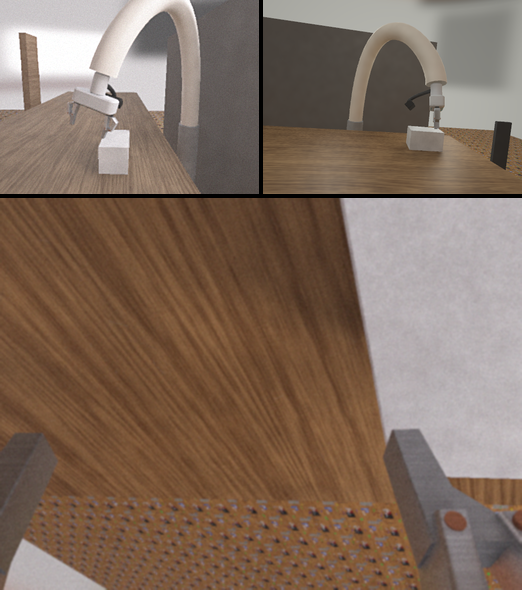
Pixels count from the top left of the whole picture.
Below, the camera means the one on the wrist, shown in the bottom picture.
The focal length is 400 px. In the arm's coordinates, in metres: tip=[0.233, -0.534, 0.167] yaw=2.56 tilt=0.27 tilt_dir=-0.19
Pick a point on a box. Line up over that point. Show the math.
Box: at (444, 324)
Where the gripper would land: (286, 268)
Error right in the picture ≈ 0.050 m
Error up in the picture ≈ 0.034 m (measured in the arm's xy plane; from this camera angle, the point appears below the landing spot)
Picture right, in the arm's axes = (cos(yaw), sin(yaw)) = (cos(2.56), sin(2.56)) = (-0.836, 0.549)
Picture up, in the arm's axes = (-sin(yaw), cos(yaw)) = (-0.549, -0.836)
Move = error right × picture right + error up × picture up = 0.050 × (-0.836, 0.549) + 0.034 × (-0.549, -0.836) = (-0.060, -0.001) m
Target = tip + move = (0.233, -0.534) + (-0.060, -0.001) = (0.173, -0.535) m
Length of the move = √((-0.060)² + (-0.001)²) = 0.060 m
Lined up before the move (within 0.02 m)? 0.060 ≥ 0.02, so no
